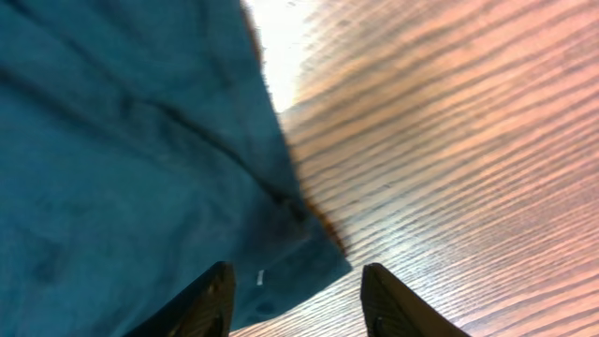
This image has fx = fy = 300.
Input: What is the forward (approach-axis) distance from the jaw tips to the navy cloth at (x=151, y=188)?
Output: 73 mm.
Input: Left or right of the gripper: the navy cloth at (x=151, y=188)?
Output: Left.
